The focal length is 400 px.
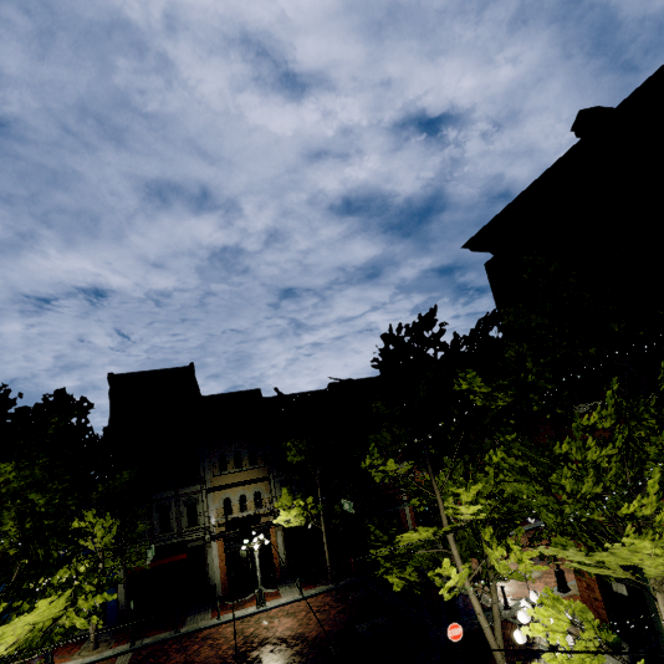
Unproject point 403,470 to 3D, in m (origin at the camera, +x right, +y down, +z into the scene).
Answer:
(2.04, 3.96, 11.14)

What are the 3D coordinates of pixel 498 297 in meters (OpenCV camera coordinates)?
(5.98, -1.19, 14.27)

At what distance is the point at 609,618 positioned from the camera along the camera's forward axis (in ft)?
36.5

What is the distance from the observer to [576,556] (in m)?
6.05

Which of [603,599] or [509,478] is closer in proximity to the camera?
[509,478]

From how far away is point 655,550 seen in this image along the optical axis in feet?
16.7

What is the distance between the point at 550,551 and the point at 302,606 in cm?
1812

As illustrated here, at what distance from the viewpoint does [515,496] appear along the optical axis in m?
11.4

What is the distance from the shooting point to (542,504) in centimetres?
693

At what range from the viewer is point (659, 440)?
5.73 m

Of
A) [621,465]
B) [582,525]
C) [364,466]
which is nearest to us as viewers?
[621,465]

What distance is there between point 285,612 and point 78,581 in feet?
50.4

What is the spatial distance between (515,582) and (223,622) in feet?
47.3

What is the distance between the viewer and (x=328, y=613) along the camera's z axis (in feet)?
60.8

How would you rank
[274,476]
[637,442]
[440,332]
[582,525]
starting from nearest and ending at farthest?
[637,442]
[582,525]
[440,332]
[274,476]

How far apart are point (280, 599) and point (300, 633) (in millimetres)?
4356

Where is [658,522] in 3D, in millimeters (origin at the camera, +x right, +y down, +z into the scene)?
(4131, 2424, 4897)

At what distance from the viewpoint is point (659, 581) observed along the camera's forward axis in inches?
255

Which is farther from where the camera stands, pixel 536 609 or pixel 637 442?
pixel 536 609

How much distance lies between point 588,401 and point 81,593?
13.4 meters

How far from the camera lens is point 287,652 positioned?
15.7 m

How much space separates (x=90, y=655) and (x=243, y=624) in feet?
23.5

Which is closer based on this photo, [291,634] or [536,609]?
[536,609]
